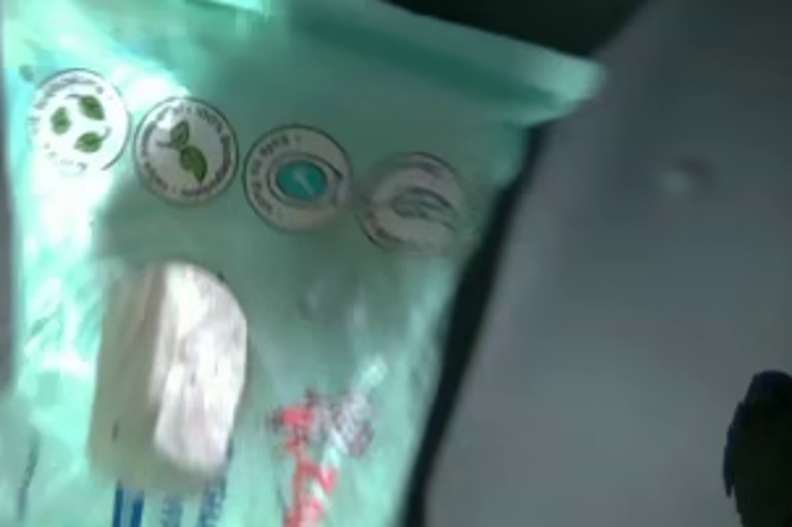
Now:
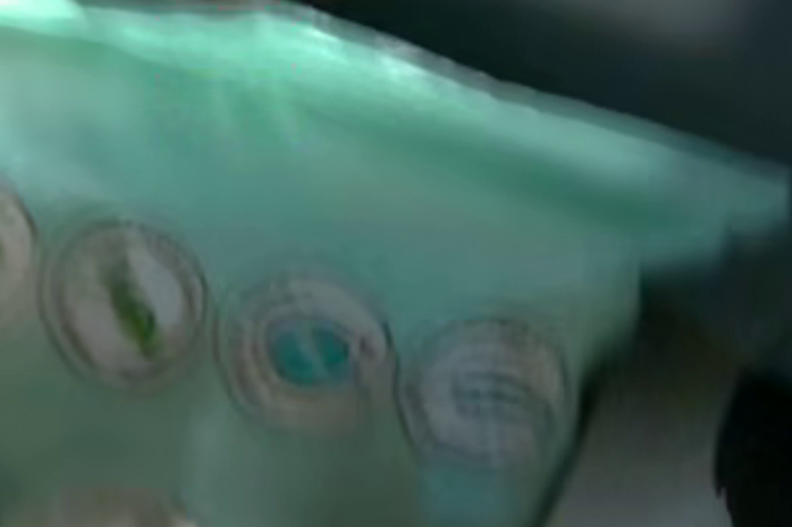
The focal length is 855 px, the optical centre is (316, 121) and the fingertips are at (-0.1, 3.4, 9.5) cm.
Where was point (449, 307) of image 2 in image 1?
[390, 149]
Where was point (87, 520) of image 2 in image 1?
[161, 286]
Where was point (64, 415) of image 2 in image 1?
[146, 219]
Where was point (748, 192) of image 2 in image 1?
[577, 80]
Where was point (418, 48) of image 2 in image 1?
out of view
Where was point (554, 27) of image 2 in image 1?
out of view
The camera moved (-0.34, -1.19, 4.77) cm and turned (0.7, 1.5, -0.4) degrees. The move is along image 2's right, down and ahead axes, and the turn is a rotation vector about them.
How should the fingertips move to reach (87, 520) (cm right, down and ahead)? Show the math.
Match in image 1: (161, 286)
Lens distortion: small
With the camera's turn undone = (161, 286) rotated by (-0.7, -1.5, 0.4) degrees = (136, 297)
Disparity in y = 297 - 520 = -223 px
Pixels from centre = 297 - 121 = 176 px
Depth = (focal length * move down - pixels from centre * move ahead) / disparity = (855 * (-1.19) - 176 * 4.77) / (-223) = (-1017.45 - 839.52) / (-223) = -1856.97 / (-223) = 8.3 cm
Right of the camera = (x - centre x) * depth / focal length = (87 - 316) * 8.3 / 855 = -2.2 cm
Down from the camera = (y - centre y) * depth / focal length = (520 - 121) * 8.3 / 855 = 3.9 cm
Offset = (right, down, depth) - fingertips = (-2.2, 3.9, 8.3) - (-0.1, 3.4, 9.5) = (-2.1, 0.5, -1.2) cm
Would the fingertips close on that exact spot? maybe
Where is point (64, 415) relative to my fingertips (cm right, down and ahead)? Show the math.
Match in image 1: (146, 219)
Lens distortion: small
With the camera's turn undone = (146, 219) rotated by (-0.7, -1.5, 0.4) degrees = (122, 229)
Disparity in y = 229 - 415 = -186 px
Pixels from centre = 229 - 121 = 108 px
Depth = (focal length * move down - pixels from centre * move ahead) / disparity = (855 * (-1.19) - 108 * 4.77) / (-186) = (-1017.45 - 515.16) / (-186) = -1532.61 / (-186) = 8.2 cm
Right of the camera = (x - centre x) * depth / focal length = (64 - 316) * 8.2 / 855 = -2.4 cm
Down from the camera = (y - centre y) * depth / focal length = (415 - 121) * 8.2 / 855 = 2.8 cm
Offset = (right, down, depth) - fingertips = (-2.4, 2.8, 8.2) - (-0.1, 3.4, 9.5) = (-2.3, -0.6, -1.3) cm
Would the fingertips close on that exact spot? maybe
